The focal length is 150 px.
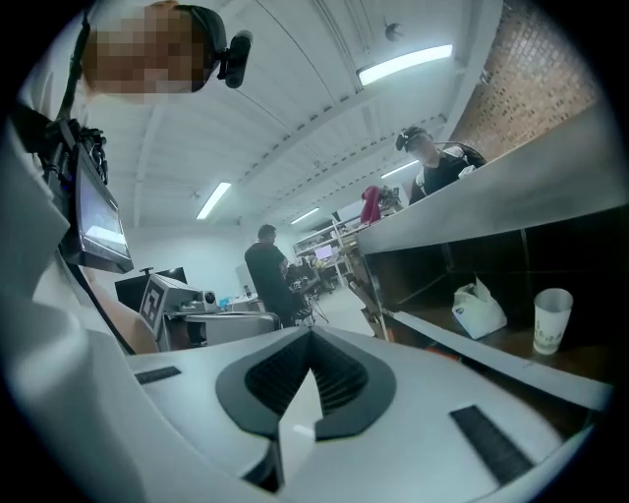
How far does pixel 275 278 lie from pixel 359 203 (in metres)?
3.485

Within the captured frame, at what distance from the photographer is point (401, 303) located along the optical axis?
19.87 inches

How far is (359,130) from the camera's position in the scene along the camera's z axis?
2128 mm

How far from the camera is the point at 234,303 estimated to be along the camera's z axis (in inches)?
108.57

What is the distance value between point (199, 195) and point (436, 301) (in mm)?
2926

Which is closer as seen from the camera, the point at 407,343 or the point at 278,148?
the point at 407,343

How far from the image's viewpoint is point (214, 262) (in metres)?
3.214

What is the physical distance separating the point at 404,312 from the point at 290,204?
407.5cm

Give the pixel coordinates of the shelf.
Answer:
[511, 197]

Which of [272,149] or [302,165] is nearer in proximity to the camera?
[272,149]

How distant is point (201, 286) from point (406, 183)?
20.256 ft

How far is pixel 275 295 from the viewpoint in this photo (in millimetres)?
1560

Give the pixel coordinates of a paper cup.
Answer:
[550,321]

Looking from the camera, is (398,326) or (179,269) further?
(179,269)

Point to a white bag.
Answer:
(479,307)

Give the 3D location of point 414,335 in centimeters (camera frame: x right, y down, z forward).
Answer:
(40.0, 33.6, 47.1)

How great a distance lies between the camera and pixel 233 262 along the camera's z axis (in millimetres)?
3561

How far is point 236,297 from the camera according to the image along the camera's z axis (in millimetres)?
3208

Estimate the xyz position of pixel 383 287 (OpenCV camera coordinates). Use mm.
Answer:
(265, 138, 515)

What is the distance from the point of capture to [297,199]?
399.6 cm
